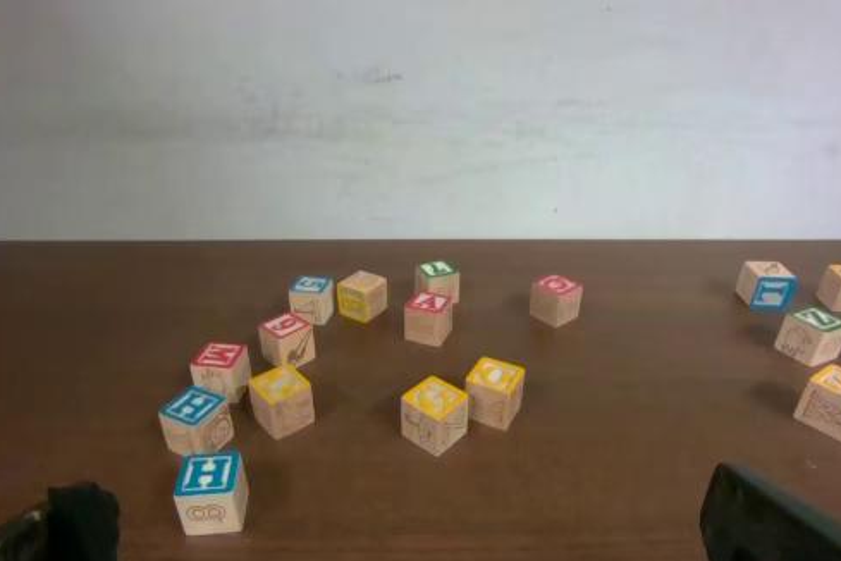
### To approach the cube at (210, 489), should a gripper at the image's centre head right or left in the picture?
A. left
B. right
A. left

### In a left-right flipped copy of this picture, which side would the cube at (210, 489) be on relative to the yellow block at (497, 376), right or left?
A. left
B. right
B. right

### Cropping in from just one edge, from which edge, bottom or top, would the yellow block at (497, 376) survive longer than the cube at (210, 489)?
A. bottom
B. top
A. bottom

